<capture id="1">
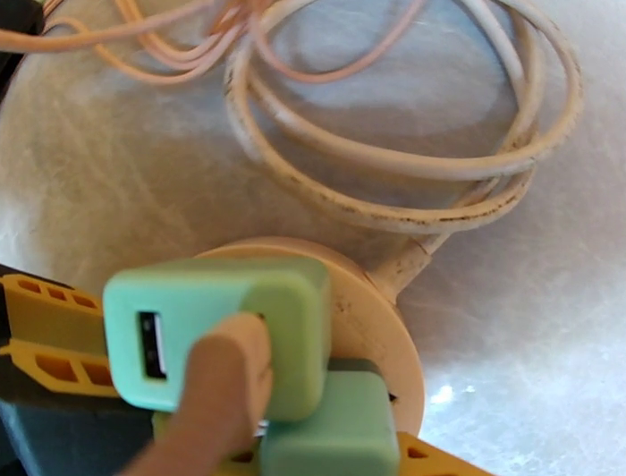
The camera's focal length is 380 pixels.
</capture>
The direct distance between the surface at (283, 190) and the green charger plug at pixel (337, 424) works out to 8.4 cm.
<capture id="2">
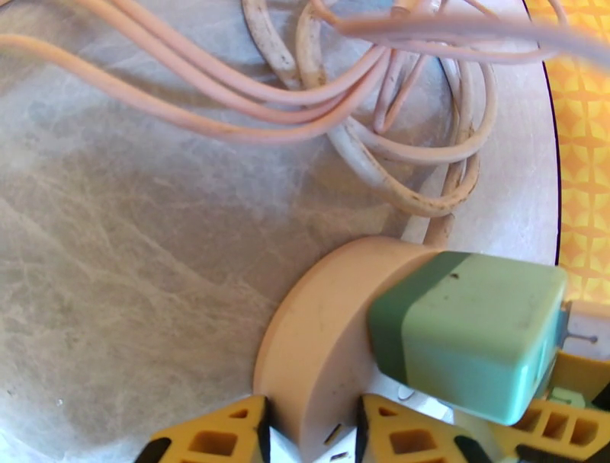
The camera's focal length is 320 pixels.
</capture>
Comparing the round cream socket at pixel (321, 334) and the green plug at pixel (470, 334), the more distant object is the round cream socket.
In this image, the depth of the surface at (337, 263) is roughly 10.0 cm.
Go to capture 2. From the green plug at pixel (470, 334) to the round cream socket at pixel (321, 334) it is 3.9 cm.
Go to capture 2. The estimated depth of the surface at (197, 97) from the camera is 7.4 cm.
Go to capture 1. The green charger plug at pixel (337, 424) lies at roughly 6.4 cm from the camera.
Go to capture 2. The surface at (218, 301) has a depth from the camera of 8.6 cm.
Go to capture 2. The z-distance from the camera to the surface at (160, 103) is 6.6 cm.
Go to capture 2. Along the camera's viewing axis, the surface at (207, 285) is 8.4 cm out.
